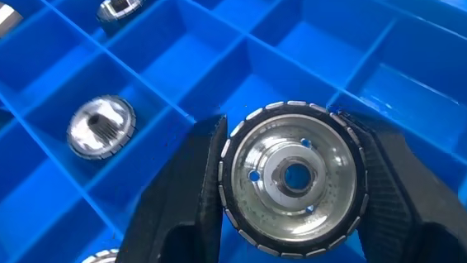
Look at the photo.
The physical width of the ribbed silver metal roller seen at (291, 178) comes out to 37 mm.
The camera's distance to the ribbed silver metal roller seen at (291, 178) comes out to 81 mm.
